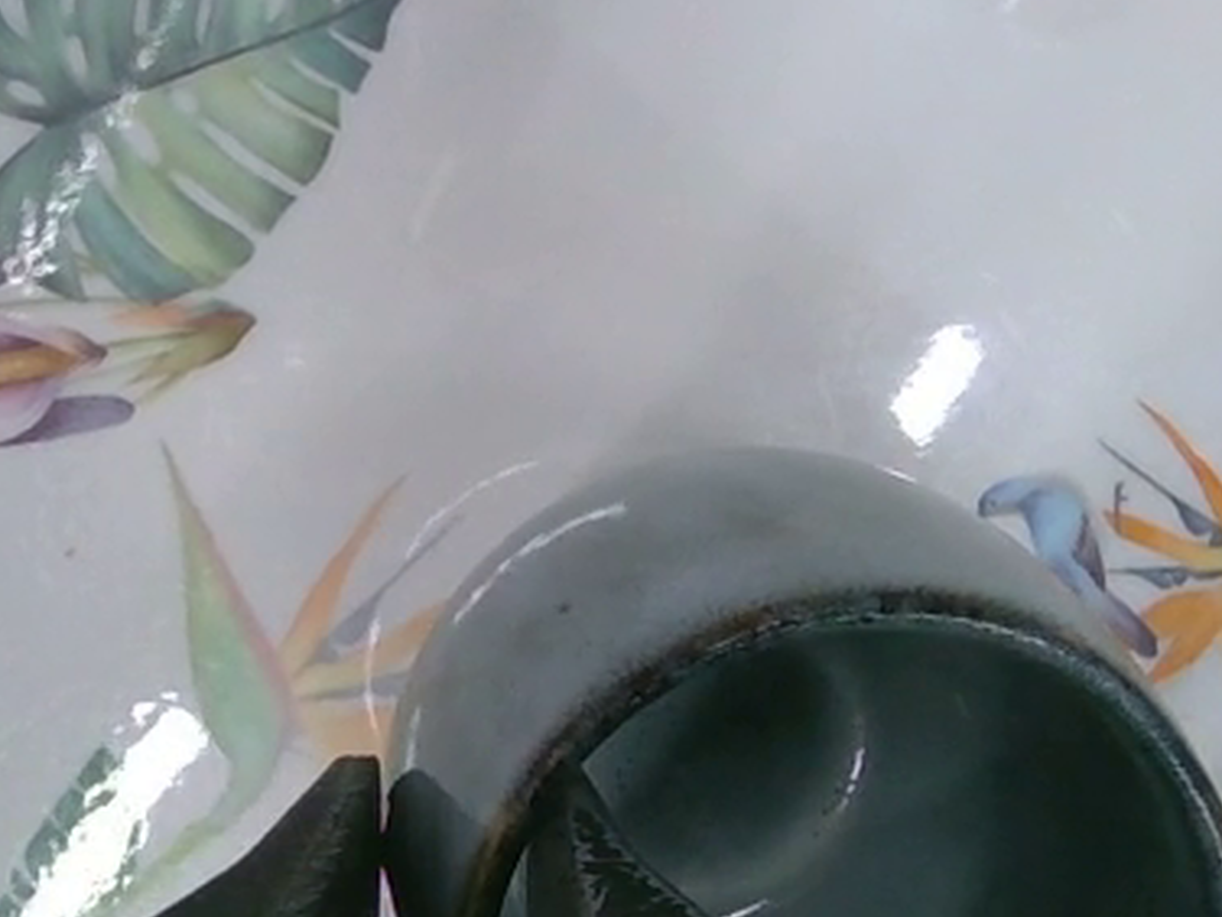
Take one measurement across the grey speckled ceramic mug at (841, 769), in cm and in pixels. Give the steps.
Real size ≈ 8.1 cm
Edges: (393, 885), (1148, 690)
Size in pixels = sqrt((1148 - 393)^2 + (885 - 690)^2) = 780 px
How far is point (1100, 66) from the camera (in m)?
0.21
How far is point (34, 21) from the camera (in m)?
0.18
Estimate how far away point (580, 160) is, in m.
0.20
